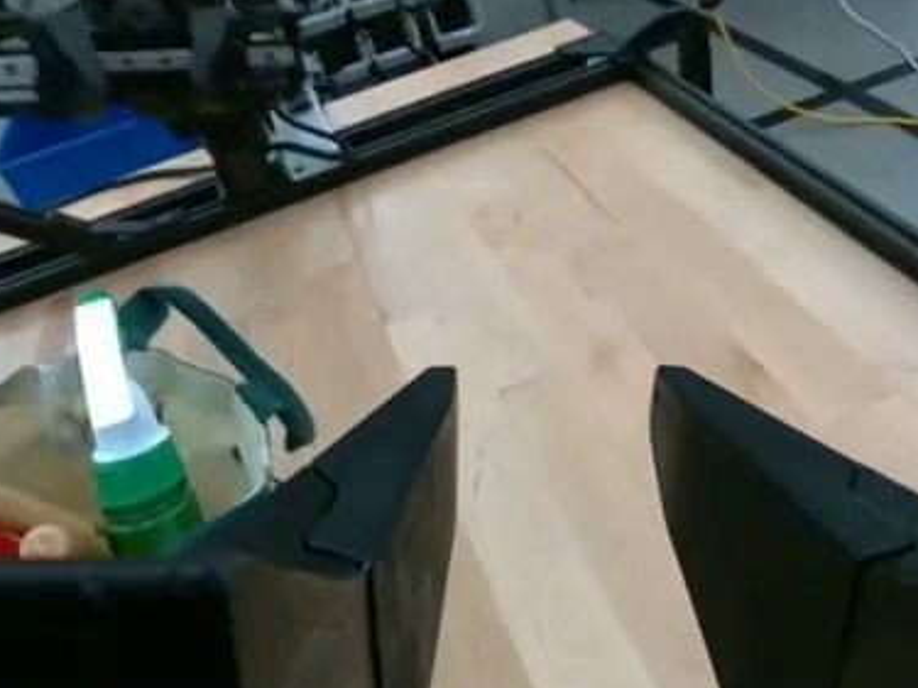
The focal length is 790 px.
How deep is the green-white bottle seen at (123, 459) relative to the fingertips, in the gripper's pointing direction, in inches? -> approximately 5 in
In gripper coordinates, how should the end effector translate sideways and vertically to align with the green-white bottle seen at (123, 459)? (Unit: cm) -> left by 14 cm / down by 11 cm
